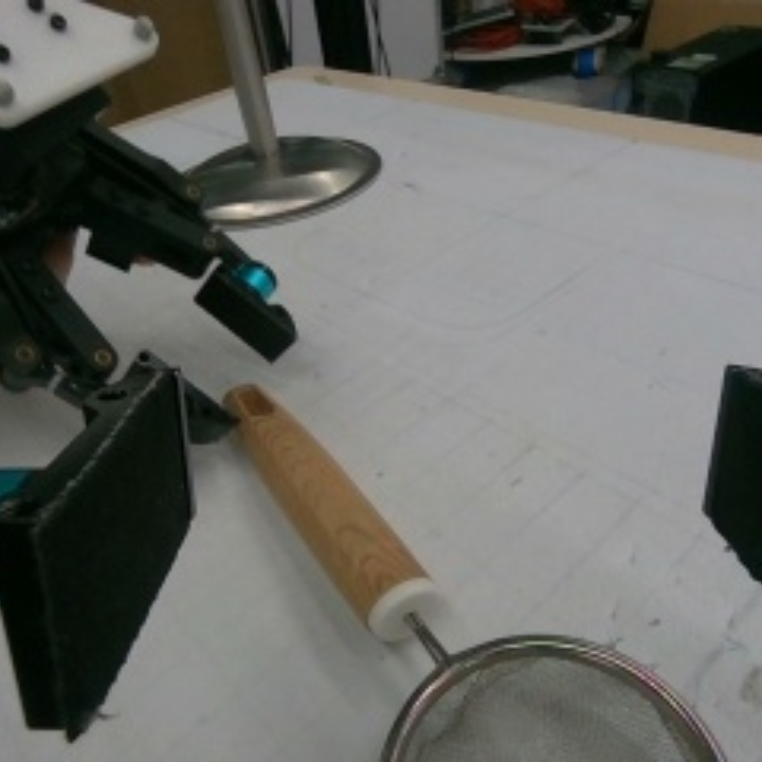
**How wide does the hand have to open to take the handle near (376, 573)?**
Best guess: 20 mm.

